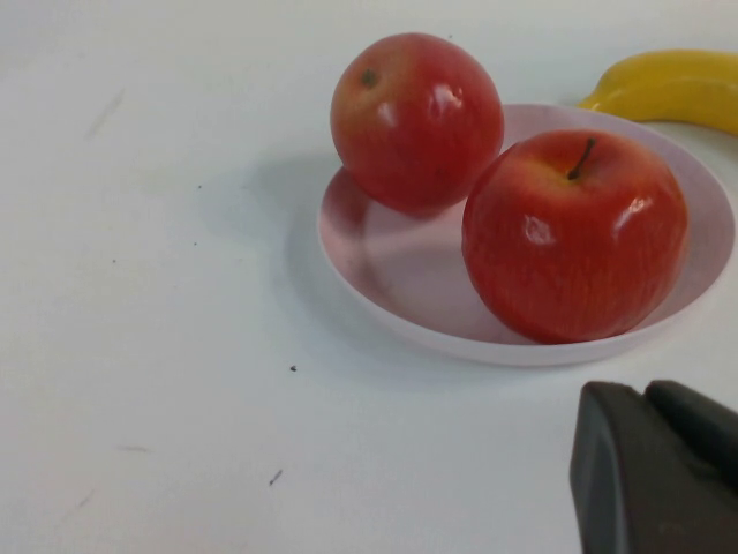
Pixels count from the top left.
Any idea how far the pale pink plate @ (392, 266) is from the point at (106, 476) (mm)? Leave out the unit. 150
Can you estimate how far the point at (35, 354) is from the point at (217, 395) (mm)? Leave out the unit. 88
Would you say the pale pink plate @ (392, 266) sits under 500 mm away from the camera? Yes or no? yes
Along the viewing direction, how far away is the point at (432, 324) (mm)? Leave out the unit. 296
